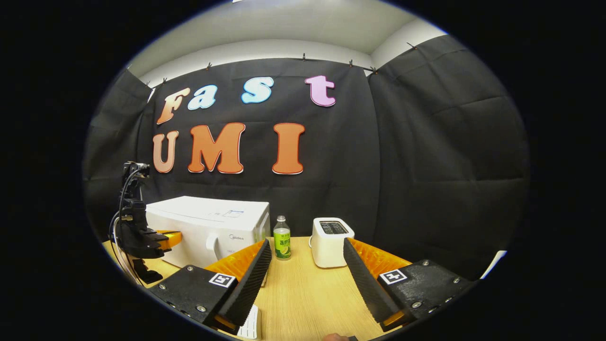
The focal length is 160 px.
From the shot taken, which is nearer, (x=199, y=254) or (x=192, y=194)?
(x=199, y=254)

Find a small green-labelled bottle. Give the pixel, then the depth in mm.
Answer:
(282, 244), 495 mm

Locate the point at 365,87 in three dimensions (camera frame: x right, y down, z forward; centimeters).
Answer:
(46.8, -75.1, 92.5)

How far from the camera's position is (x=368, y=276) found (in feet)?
0.238

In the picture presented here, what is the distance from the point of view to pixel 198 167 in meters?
0.736

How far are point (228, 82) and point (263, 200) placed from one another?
0.915m

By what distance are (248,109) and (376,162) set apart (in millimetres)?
863

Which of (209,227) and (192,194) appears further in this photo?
(192,194)

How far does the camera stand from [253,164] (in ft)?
2.598

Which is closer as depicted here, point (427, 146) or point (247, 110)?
point (427, 146)

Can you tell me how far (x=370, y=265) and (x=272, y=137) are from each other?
0.819 metres

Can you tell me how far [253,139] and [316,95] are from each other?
49.9 cm

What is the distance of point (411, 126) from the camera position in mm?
677

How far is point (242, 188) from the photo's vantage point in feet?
2.577

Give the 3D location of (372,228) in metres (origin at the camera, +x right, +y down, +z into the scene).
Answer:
(0.438, 0.399, 0.844)

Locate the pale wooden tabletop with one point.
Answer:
(303,294)

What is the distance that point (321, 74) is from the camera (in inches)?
34.04

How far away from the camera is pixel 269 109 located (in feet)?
2.631

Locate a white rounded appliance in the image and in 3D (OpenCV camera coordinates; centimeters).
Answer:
(331, 241), at (8.4, 24.1, 42.9)

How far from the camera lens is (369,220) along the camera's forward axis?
2.781 ft
